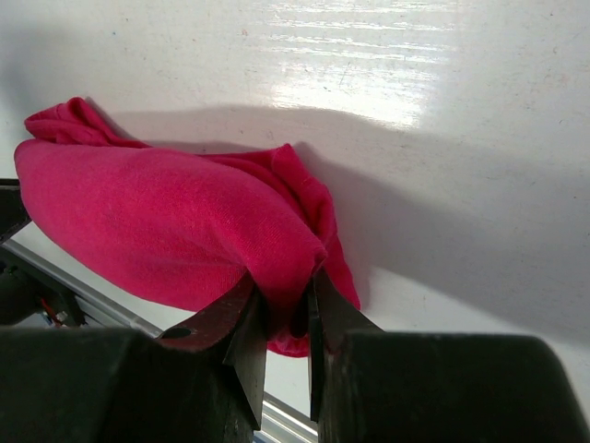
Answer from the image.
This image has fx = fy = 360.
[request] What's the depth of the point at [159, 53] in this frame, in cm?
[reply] Roughly 16.8 cm.
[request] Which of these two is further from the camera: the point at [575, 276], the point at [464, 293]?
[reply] The point at [464, 293].
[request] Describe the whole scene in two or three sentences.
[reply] A dark gripper at the bottom of the view pinches a bunched, bright pinkish-red cloth over a glossy white surface. Light reflects off the surface near the top, and soft shadows fall to the right of the cloth. At the lower left, a metallic edge and some dark equipment are partly visible.
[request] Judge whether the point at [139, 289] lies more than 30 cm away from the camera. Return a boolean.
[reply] False
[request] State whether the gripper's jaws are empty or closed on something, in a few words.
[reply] Closed on something
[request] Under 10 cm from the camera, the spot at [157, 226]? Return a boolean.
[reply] False
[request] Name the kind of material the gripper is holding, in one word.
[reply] Fabric
